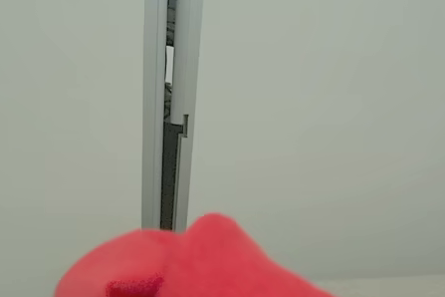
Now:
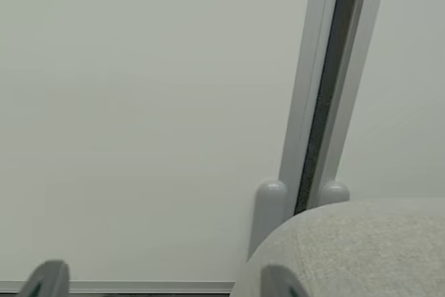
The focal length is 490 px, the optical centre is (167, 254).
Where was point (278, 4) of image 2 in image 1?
[121, 154]
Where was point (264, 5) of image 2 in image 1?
[111, 155]
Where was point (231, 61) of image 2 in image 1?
[92, 193]
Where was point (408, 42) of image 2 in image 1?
[218, 172]
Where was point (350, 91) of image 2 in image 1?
[184, 207]
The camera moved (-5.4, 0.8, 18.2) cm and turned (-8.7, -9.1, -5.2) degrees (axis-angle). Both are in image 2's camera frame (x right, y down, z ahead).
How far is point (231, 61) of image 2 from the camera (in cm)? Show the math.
In image 1: (92, 193)
Lens distortion: small
With the camera's turn undone = (92, 193) rotated by (8.7, 9.1, 5.2) degrees = (179, 113)
Disparity in x = 179 - 231 = -52 px
Pixels from centre = 179 - 167 = 12 px
Depth = (focal length * move right - pixels from centre * move ahead) / disparity = (490 * (-5.4) - 12 * 18.2) / (-52) = (-2646 - 218.4) / (-52) = -2864.4 / (-52) = 55.1 cm
